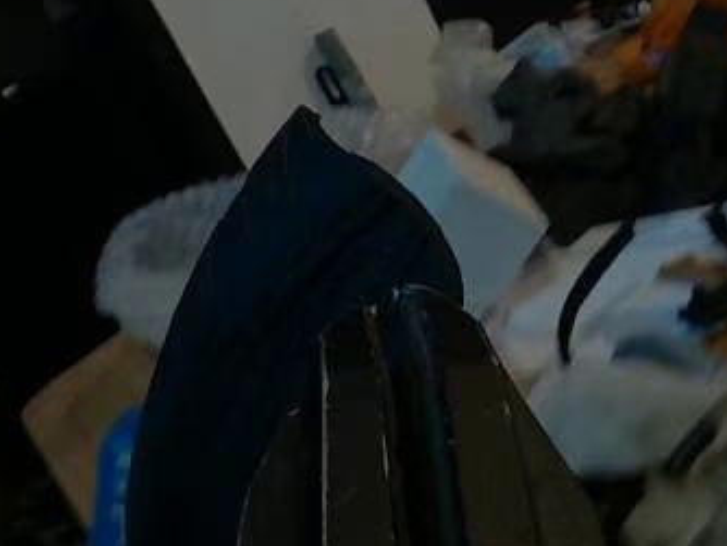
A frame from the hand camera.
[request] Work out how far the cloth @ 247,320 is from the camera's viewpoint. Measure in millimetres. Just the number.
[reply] 122
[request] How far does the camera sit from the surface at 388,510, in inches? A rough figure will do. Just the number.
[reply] 3
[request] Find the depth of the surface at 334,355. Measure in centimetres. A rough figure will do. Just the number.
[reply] 9
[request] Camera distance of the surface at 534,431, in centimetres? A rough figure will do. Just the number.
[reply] 8
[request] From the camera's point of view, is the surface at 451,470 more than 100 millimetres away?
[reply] No.
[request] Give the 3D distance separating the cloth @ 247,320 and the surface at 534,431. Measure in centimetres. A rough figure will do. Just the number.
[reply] 5
